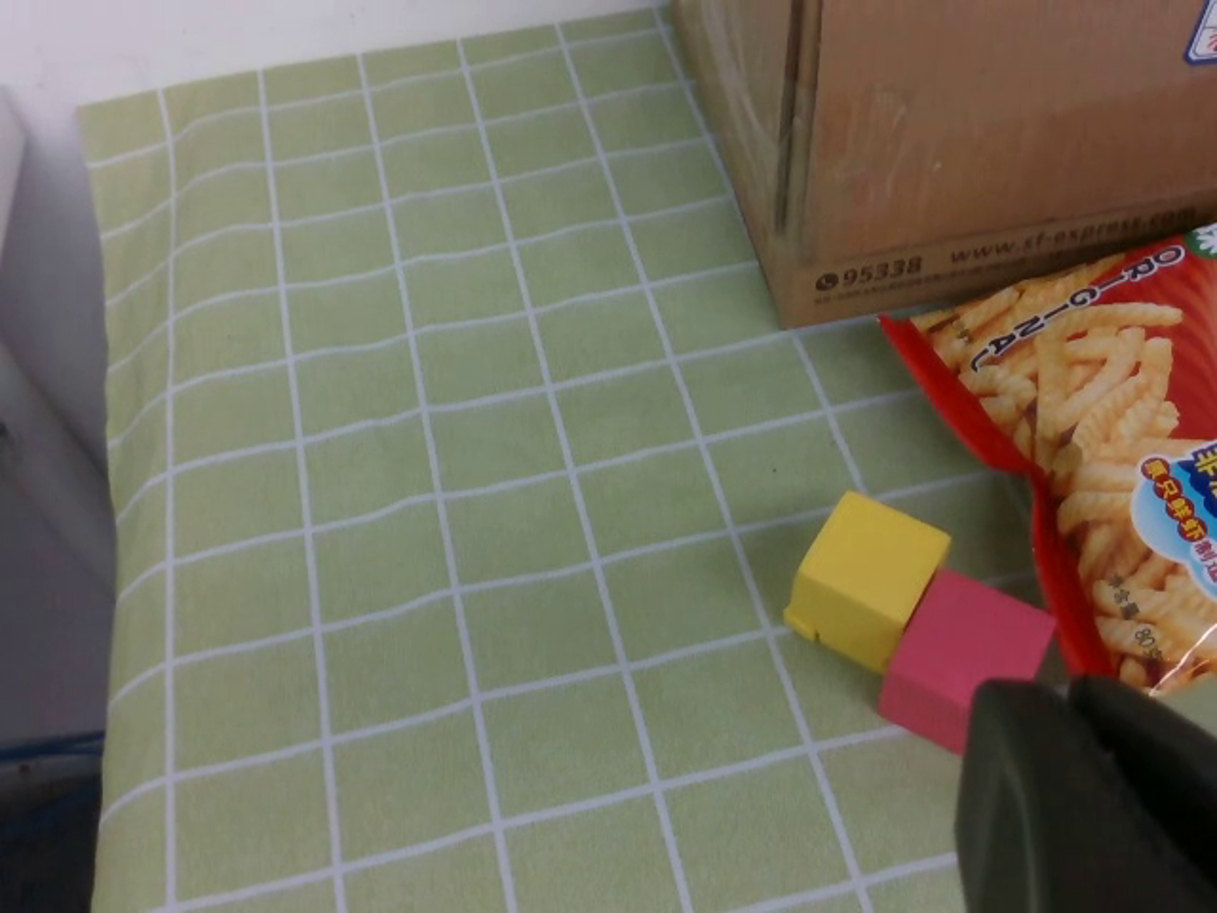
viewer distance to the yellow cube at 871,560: 34.4 cm
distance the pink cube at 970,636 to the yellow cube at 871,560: 3.6 cm
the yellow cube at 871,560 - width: 3.4 cm
